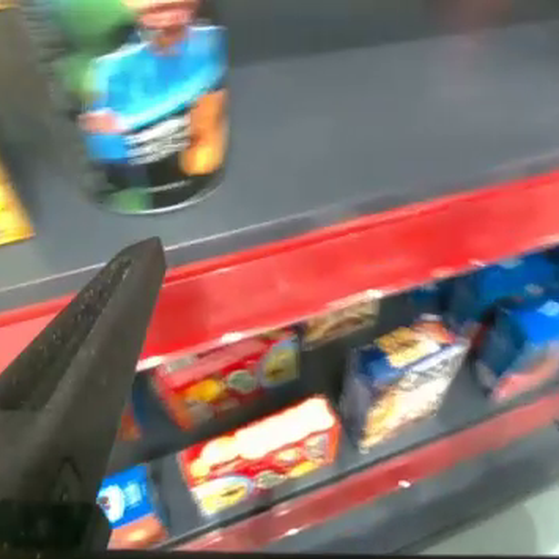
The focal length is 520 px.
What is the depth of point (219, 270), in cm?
21.7
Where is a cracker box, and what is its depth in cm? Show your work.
Location: (276, 449)
Endpoints: (189, 486), (338, 425)
Apparent span = √((338 - 189)² + (486 - 425)²) = 161 px
True span ≈ 14.4 cm
Depth = focal length · true span / apparent span = 520 · 14.4 / 161 = 46.5 cm
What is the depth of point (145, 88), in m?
0.18
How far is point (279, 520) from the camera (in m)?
0.52
